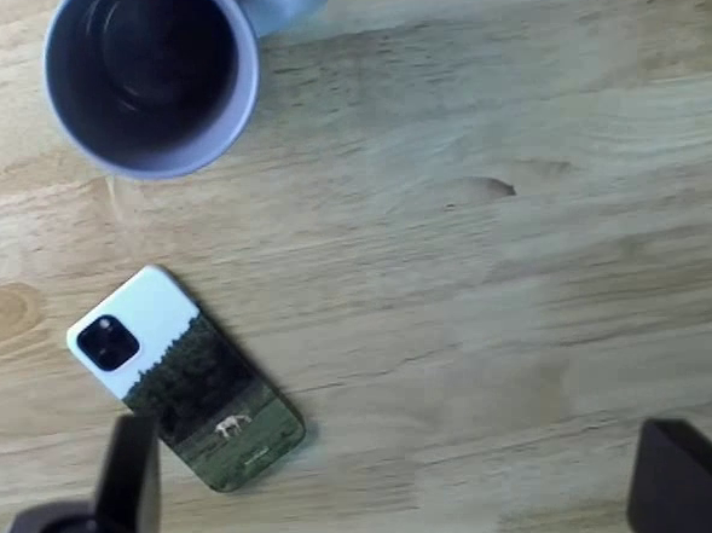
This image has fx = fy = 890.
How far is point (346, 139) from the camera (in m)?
0.487
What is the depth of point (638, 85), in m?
0.483
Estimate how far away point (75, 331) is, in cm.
51.6
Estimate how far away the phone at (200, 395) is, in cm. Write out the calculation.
Physical span: about 15.0 cm
Edge pixels: (109, 297), (269, 470)
Span in the image = sqrt((269 - 109)^2 + (470 - 297)^2) = 236 px
Distance = focal length * physical span / span in the image = 890 * 15.0 / 236 = 56.6 cm
